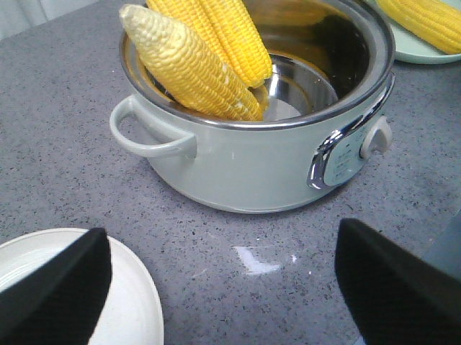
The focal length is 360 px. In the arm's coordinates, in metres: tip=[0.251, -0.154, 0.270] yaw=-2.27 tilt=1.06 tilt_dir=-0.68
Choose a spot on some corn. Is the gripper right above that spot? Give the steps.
Corn: at (178, 57)
Spot straight below the gripper: below the picture
Offset right in the picture ≈ -0.029 m
Offset up in the picture ≈ 0.137 m
Picture right, in the arm's axes = (cos(yaw), sin(yaw)) = (cos(-2.27), sin(-2.27)) = (-0.644, -0.765)
Picture up, in the arm's axes = (-sin(yaw), cos(yaw)) = (0.765, -0.644)
Move = offset right * picture right + offset up * picture up = -0.029 * (-0.644, -0.765) + 0.137 * (0.765, -0.644) = (0.123, -0.066) m
New position = tip + move = (0.251, -0.154) + (0.123, -0.066) = (0.374, -0.220) m
Distance to move = sqrt(0.123^2 + (-0.066)^2) = 0.140 m
Lined up (within 0.02 m)? 0.140 >= 0.02, so no
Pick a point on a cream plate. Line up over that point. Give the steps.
Cream plate: at (132, 318)
Spot straight below the gripper: below the picture
Offset right in the picture ≈ -0.075 m
Offset up in the picture ≈ 0.027 m
Picture right, in the arm's axes = (cos(yaw), sin(yaw)) = (cos(-2.27), sin(-2.27)) = (-0.644, -0.765)
Picture up, in the arm's axes = (-sin(yaw), cos(yaw)) = (0.765, -0.644)
Move = offset right * picture right + offset up * picture up = -0.075 * (-0.644, -0.765) + 0.027 * (0.765, -0.644) = (0.069, 0.040) m
New position = tip + move = (0.251, -0.154) + (0.069, 0.040) = (0.320, -0.114) m
Distance to move = sqrt(0.069^2 + 0.040^2) = 0.080 m
Already lined up (within 0.02 m)? 0.080 >= 0.02, so no
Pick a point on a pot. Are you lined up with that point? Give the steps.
Pot: at (330, 47)
Spot straight below the gripper: below the picture
Offset right in the picture ≈ 0.111 m
Offset up in the picture ≈ 0.269 m
Picture right, in the arm's axes = (cos(yaw), sin(yaw)) = (cos(-2.27), sin(-2.27)) = (-0.644, -0.765)
Picture up, in the arm's axes = (-sin(yaw), cos(yaw)) = (0.765, -0.644)
Move = offset right * picture right + offset up * picture up = 0.111 * (-0.644, -0.765) + 0.269 * (0.765, -0.644) = (0.134, -0.258) m
New position = tip + move = (0.251, -0.154) + (0.134, -0.258) = (0.385, -0.412) m
Distance to move = sqrt(0.134^2 + (-0.258)^2) = 0.291 m
Lined up (within 0.02 m)? 0.291 >= 0.02, so no
